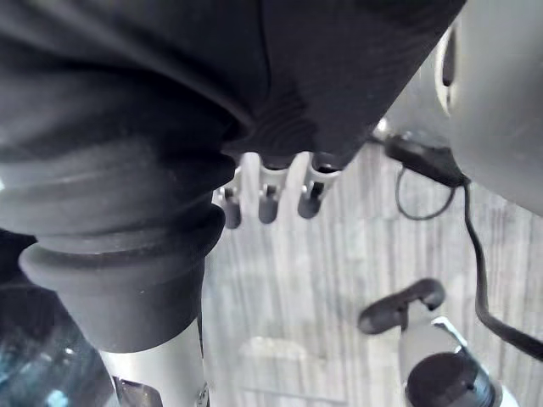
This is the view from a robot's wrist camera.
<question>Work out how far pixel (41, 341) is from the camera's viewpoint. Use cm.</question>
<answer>47 centimeters</answer>
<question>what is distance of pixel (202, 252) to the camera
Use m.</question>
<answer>0.07 meters</answer>
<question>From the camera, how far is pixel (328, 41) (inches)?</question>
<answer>2 inches</answer>
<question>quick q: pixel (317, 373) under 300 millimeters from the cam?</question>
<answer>No</answer>
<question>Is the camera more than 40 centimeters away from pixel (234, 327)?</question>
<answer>Yes</answer>
